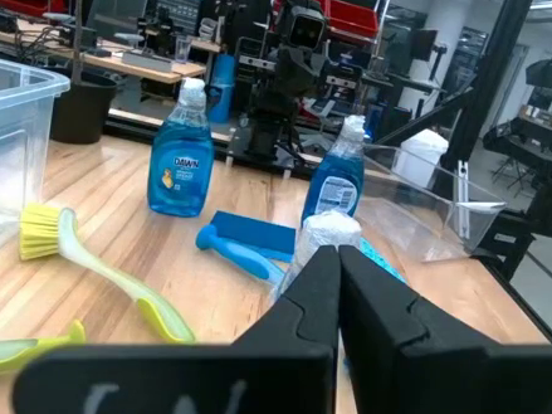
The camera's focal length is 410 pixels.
left/right distance from the fingertips to the yellow-green brush at (49, 237) 23.6cm left
How far forward is the yellow-green brush at (49, 237), measured from the fingertips along where the gripper points? 22.9cm
Does reaching the bottle at (180, 167) mean moving the hand left or right? Left
In the approach direction, what's the distance between the fingertips and the bottle at (180, 167)? 37.2cm
